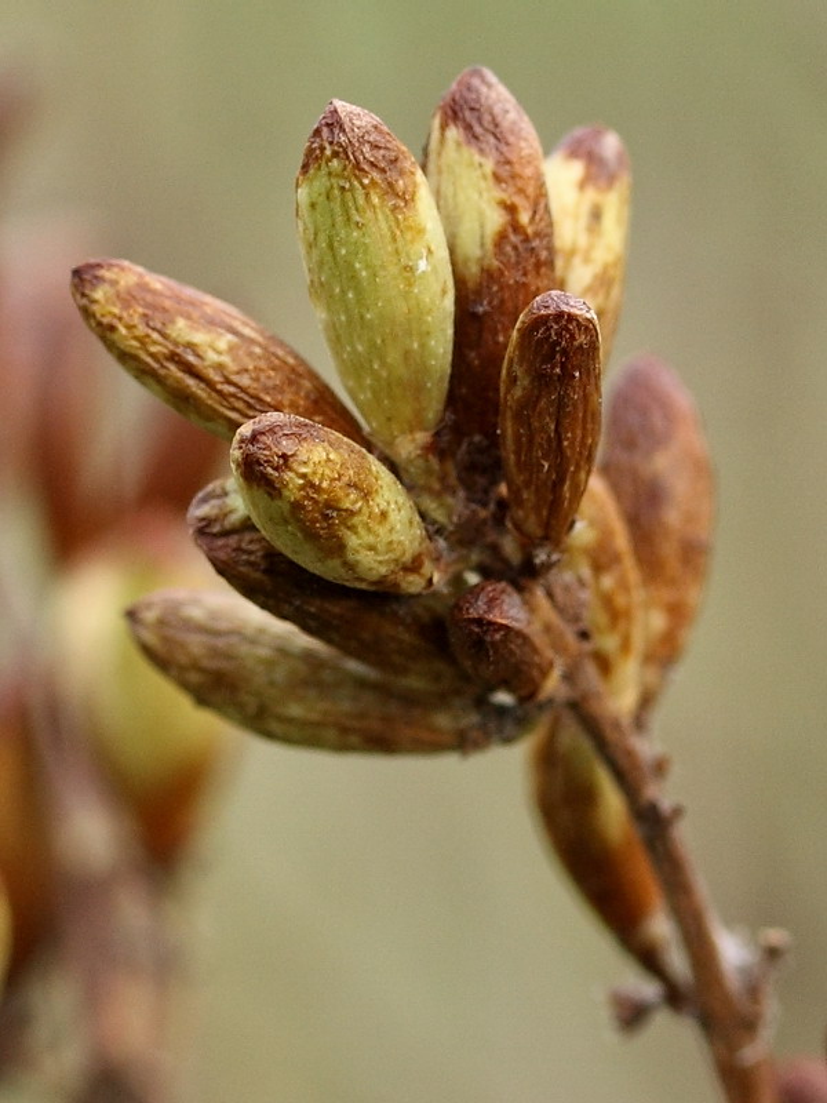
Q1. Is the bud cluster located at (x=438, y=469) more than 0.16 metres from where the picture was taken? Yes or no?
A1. No

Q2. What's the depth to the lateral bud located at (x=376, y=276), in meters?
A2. 0.081 metres

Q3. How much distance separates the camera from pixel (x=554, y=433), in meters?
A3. 0.080 metres

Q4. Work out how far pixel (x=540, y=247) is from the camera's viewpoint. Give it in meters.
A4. 0.083 metres

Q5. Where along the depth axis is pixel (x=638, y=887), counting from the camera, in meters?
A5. 0.091 metres

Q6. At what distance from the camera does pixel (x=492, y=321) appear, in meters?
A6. 0.083 metres

